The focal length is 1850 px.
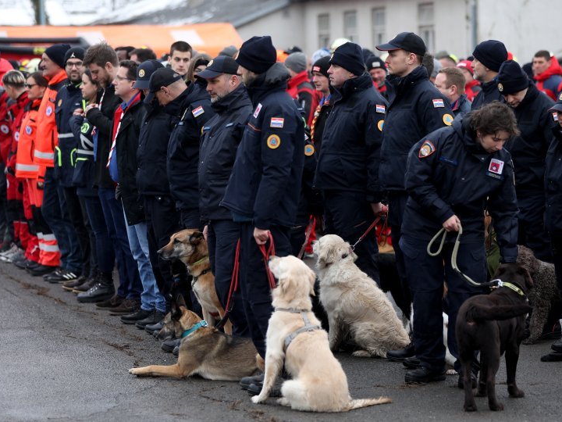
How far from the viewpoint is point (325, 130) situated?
16500mm

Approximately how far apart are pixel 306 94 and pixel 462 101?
25.2ft

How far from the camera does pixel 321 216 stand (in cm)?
1781

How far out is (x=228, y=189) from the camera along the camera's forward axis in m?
13.3

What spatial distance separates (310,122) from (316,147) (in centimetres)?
715

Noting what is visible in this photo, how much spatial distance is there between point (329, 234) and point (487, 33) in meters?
35.8

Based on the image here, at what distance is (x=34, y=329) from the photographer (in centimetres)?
1775

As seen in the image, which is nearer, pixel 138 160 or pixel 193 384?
pixel 193 384

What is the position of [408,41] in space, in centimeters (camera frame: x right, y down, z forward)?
(105, -140, 1521)

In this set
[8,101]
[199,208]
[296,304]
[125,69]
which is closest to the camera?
[296,304]

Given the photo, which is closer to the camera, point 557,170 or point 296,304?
point 296,304

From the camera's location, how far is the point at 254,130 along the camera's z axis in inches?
516

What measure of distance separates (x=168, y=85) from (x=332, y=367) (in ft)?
16.3

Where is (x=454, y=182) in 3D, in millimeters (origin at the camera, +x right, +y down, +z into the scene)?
(1245, -204, 13235)

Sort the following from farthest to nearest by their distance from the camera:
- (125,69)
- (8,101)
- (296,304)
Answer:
(8,101) → (125,69) → (296,304)

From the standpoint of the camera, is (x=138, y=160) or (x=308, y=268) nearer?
(x=308, y=268)

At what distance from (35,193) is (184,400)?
10.5m

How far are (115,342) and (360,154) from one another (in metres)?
2.81

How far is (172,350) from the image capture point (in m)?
15.7

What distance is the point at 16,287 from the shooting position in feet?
72.4

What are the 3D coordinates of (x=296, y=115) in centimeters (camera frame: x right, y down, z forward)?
(11, -68, 1305)

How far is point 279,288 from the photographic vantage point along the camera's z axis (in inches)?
491

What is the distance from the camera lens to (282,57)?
31625 mm
